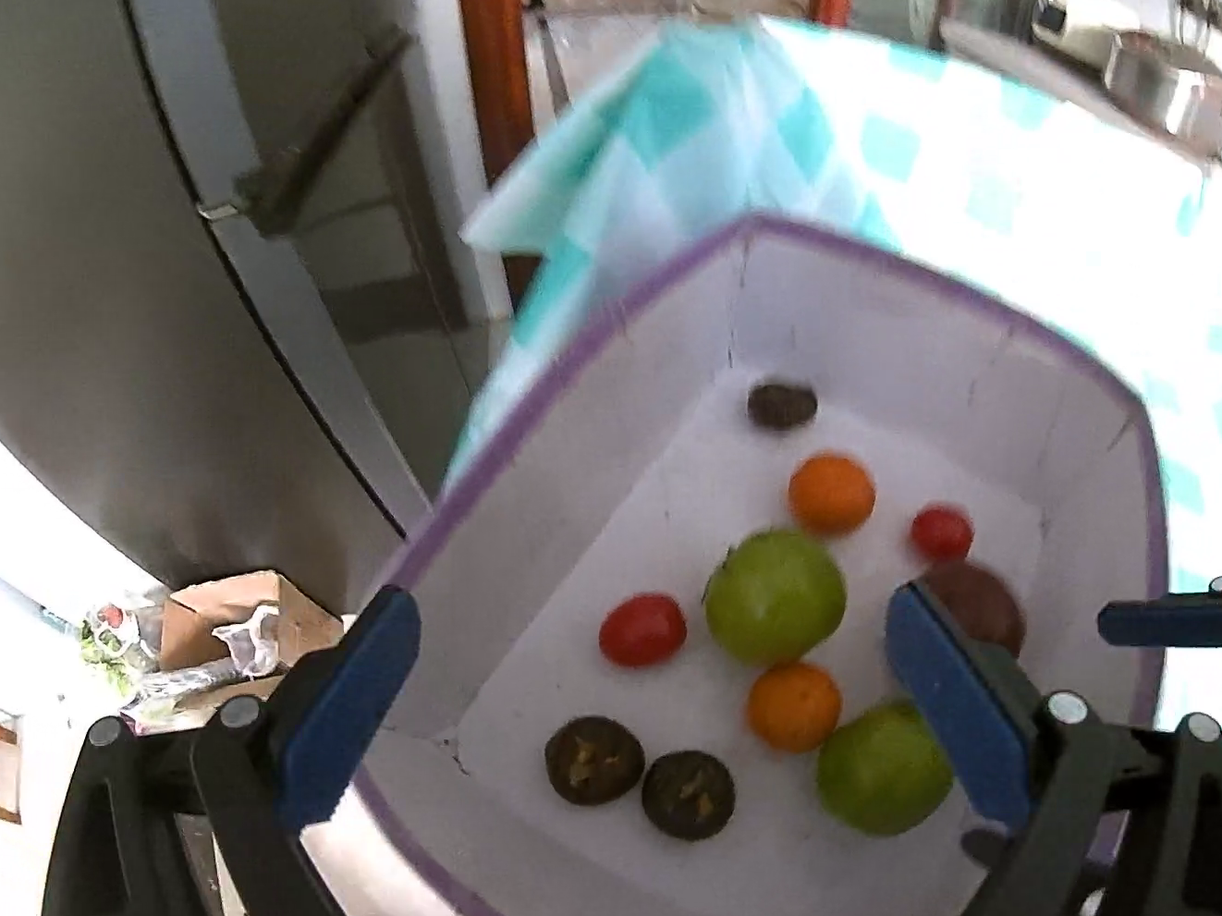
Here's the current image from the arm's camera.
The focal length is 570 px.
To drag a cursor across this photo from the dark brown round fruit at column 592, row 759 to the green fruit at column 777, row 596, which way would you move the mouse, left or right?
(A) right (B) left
(A)
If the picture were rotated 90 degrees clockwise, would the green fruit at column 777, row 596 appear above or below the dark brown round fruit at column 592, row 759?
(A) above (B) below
(B)
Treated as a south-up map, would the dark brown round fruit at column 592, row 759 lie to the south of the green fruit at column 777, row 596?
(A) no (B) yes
(A)
